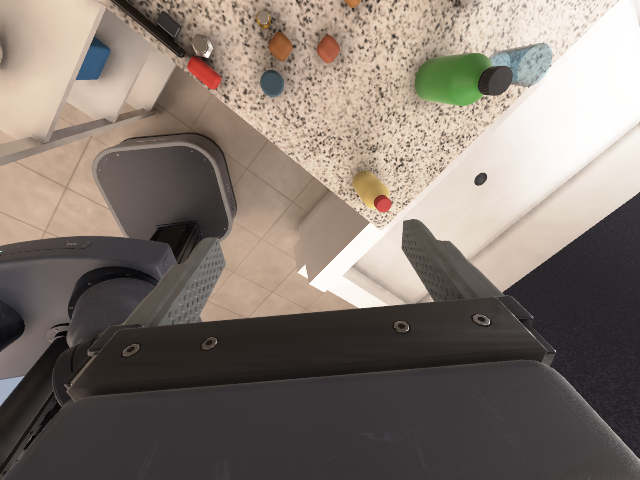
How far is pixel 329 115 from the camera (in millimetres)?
505

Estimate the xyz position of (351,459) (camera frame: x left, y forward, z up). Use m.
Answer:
(-0.005, 0.044, -0.036)

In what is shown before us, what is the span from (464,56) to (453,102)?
0.060 meters

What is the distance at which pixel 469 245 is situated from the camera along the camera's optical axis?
159.8 cm

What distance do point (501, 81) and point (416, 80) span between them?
6.79 inches

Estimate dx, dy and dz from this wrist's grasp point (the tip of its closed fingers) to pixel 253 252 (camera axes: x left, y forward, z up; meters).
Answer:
(0.401, 1.456, -0.075)

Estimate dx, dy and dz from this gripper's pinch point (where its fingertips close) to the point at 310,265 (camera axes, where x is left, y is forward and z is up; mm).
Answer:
(38, 1045, -114)

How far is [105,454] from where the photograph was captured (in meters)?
0.048

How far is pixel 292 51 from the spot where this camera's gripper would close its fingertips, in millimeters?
426

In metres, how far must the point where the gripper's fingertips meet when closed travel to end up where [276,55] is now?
0.400

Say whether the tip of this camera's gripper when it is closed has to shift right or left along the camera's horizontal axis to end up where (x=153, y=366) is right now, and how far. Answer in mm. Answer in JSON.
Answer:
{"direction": "left", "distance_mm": 36}

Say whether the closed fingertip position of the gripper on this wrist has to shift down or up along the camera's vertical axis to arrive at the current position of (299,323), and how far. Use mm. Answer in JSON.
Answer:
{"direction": "down", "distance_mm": 21}

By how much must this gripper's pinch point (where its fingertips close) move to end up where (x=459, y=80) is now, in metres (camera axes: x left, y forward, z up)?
(-0.209, 0.224, 0.235)

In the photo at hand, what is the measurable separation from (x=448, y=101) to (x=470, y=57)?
6.1 centimetres

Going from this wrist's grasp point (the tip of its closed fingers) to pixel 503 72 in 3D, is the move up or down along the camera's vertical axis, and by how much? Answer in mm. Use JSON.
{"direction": "up", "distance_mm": 219}

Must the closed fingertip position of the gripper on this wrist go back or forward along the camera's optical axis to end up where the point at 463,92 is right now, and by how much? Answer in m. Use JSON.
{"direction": "forward", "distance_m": 0.229}

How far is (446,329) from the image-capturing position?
0.220 ft

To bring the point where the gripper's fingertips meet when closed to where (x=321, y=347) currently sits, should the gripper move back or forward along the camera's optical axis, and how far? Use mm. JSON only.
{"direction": "back", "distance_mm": 98}

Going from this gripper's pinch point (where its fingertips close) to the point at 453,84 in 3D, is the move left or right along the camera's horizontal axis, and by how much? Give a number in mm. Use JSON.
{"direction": "right", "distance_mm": 204}

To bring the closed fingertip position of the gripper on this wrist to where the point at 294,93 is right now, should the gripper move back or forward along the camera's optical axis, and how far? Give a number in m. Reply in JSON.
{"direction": "forward", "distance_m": 0.313}
